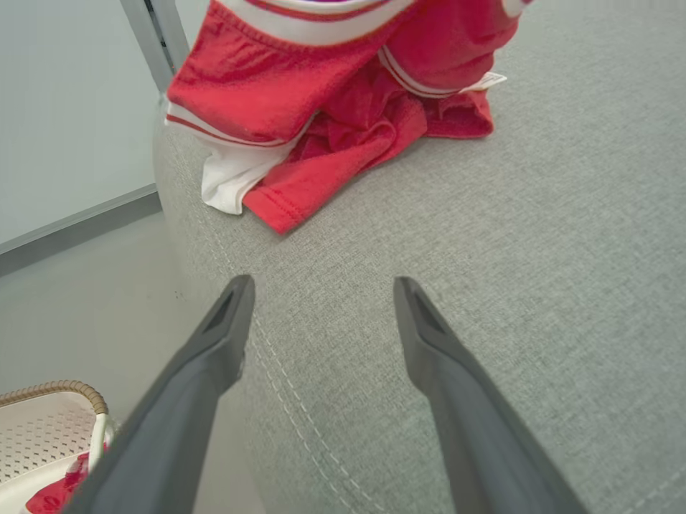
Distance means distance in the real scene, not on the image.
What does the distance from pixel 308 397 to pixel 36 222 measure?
0.742 meters

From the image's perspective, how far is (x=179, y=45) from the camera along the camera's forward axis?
1.868 ft

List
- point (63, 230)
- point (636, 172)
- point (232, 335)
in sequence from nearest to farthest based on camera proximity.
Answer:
1. point (232, 335)
2. point (636, 172)
3. point (63, 230)

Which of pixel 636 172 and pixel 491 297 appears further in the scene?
pixel 636 172

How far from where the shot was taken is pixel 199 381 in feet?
0.234

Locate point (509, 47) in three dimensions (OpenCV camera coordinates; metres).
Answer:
(0.129, -0.162, 0.278)

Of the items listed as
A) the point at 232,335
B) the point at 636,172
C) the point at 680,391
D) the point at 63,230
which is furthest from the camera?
the point at 63,230

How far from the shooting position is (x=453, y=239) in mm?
169

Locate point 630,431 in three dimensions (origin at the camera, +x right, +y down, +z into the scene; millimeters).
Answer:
(97, 59, 123)

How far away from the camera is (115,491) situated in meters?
0.050

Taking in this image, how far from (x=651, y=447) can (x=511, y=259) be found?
79mm

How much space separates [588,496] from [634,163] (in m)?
0.160

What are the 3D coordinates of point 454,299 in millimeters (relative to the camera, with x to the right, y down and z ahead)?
(46, 18, 152)

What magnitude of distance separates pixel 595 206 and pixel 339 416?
0.151 meters

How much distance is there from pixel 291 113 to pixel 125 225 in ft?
2.381

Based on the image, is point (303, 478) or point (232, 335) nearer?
point (232, 335)

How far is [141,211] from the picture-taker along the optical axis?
0.747 meters

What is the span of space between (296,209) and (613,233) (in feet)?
0.480

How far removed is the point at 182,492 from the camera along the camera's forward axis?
5.9 centimetres

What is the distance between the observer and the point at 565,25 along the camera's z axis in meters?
0.298

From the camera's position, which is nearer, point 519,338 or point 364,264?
point 519,338

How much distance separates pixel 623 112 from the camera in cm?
21.4

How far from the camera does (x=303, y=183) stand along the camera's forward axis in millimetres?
191
